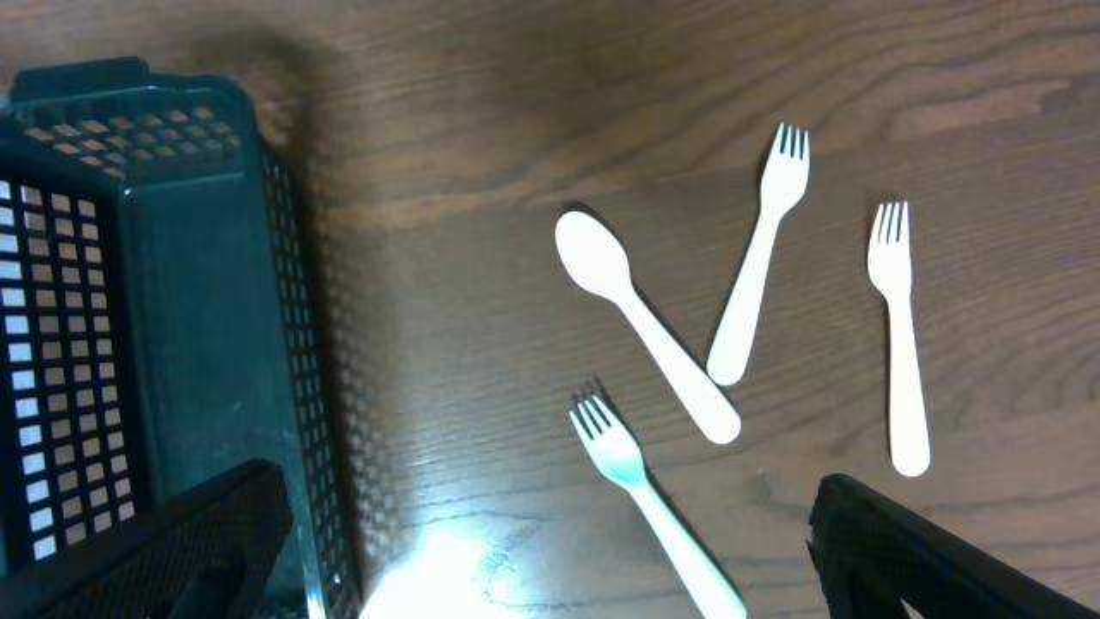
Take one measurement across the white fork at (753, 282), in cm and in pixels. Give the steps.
Physical span ≈ 15.8 cm
Opposite edges: (723, 385), (799, 129)
Span in pixels = √((799 - 723)² + (385 - 129)²) = 267 px
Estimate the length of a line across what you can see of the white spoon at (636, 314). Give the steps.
Physical span ≈ 16.1 cm
Opposite edges: (562, 215), (731, 441)
Span in pixels = √((731 - 562)² + (441 - 215)²) = 282 px
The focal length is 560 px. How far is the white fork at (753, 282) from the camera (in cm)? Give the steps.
Distance from the camera = focal length · physical span / span in pixels = 560 · 15.8 / 267 = 33.1 cm
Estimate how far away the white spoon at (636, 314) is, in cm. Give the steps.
Distance from the camera = focal length · physical span / span in pixels = 560 · 16.1 / 282 = 32.0 cm
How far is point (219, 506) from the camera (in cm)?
8.1
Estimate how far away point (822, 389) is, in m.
0.328
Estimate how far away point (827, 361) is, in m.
0.329
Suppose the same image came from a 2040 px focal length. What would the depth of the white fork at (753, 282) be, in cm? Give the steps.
Distance from the camera = focal length · physical span / span in pixels = 2040 · 15.8 / 267 = 120.7 cm
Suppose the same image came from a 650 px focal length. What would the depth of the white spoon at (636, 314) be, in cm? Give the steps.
Distance from the camera = focal length · physical span / span in pixels = 650 · 16.1 / 282 = 37.1 cm
